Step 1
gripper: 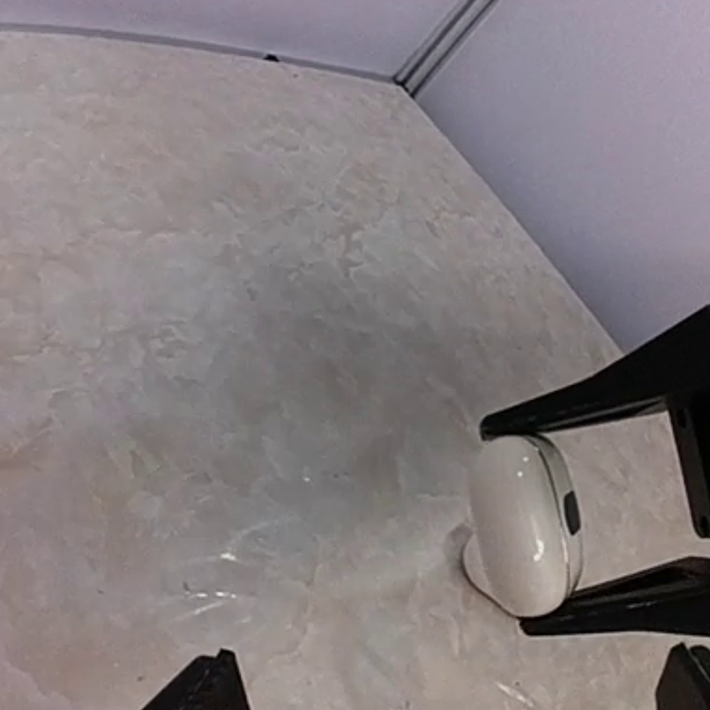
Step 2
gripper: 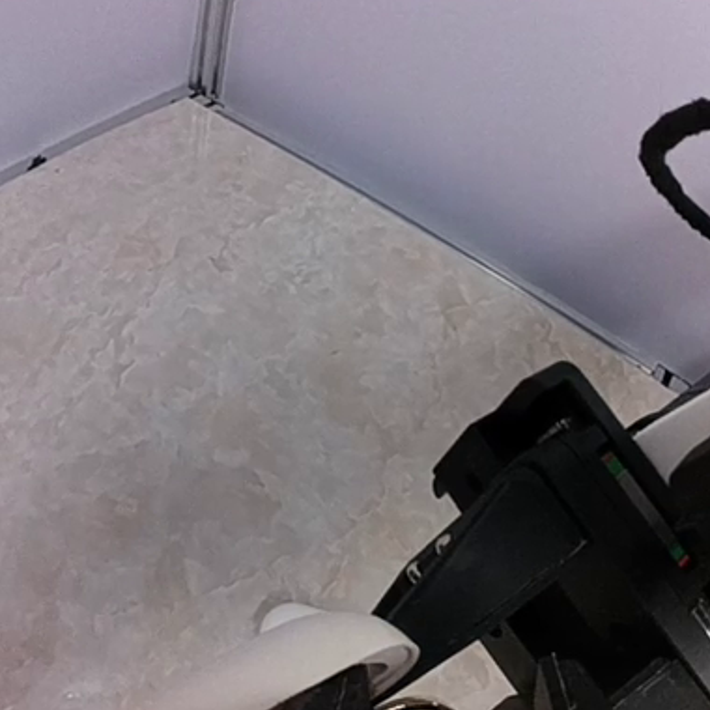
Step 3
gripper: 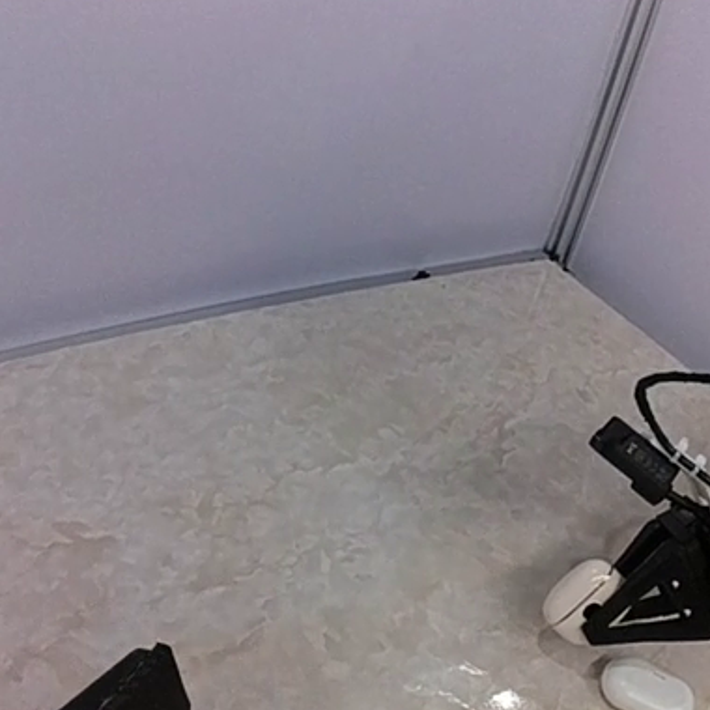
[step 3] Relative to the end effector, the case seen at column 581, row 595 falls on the right.
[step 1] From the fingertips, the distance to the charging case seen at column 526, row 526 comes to eight centimetres.
